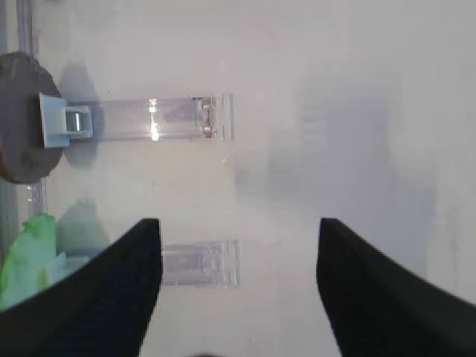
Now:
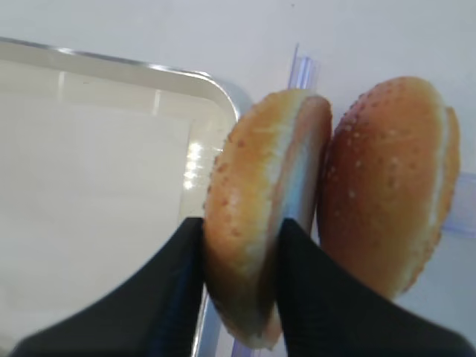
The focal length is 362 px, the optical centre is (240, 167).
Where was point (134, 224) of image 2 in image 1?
out of view
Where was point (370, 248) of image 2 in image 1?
out of view
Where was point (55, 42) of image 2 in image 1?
out of view
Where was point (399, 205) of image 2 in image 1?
out of view
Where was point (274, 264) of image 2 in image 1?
on the gripper
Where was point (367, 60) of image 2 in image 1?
out of view
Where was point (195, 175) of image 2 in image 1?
out of view
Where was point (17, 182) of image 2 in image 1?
out of view
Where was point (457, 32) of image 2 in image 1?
out of view
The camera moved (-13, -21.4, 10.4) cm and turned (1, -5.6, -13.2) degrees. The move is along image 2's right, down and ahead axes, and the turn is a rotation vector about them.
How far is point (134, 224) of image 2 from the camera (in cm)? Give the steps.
In image 1: out of view, so can't triangulate
Estimated depth ≈ 22.7 cm
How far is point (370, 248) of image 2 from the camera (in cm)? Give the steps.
In image 1: out of view, so can't triangulate
Estimated depth ≈ 12.3 cm
